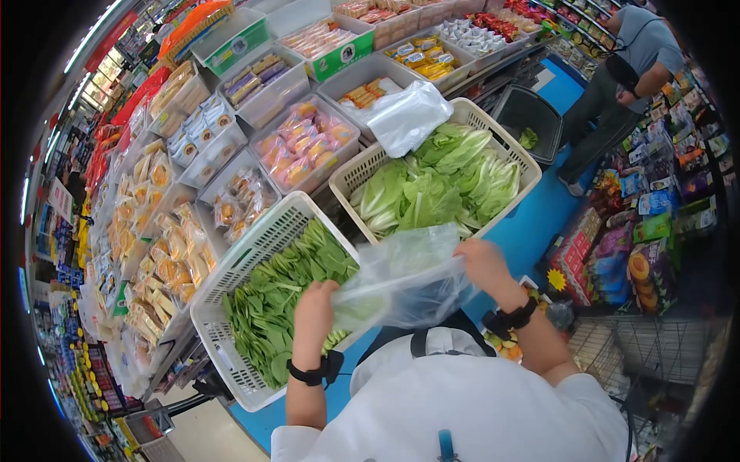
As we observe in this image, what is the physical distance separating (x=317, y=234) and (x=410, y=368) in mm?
559

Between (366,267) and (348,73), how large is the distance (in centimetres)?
74.3

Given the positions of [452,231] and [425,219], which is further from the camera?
[425,219]

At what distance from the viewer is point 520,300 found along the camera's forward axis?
0.352 m

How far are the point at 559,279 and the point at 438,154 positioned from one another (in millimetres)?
1022

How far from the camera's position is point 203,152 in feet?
1.870

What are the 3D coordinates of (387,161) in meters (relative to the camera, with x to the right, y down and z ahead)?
(0.022, -0.277, 0.814)

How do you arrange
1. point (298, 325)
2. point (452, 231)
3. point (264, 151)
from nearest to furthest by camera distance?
1. point (298, 325)
2. point (452, 231)
3. point (264, 151)

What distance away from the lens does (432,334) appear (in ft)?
1.526

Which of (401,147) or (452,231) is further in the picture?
(401,147)

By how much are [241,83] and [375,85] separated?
53.2 centimetres

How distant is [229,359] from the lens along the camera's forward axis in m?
0.601

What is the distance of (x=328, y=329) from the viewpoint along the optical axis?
1.296 feet

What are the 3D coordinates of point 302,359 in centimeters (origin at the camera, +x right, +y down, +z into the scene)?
(-13.3, 20.4, 34.9)

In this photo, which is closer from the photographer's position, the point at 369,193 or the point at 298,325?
the point at 298,325

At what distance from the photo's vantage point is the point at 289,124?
0.698m

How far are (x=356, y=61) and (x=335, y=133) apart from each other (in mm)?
352

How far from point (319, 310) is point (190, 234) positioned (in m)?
0.587

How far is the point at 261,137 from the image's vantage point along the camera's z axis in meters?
0.709

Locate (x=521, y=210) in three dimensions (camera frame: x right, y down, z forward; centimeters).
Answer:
(97.5, -20.0, 143.9)

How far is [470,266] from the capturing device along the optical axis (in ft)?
1.327

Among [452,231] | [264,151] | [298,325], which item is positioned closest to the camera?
[298,325]

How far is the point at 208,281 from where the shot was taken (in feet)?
1.998
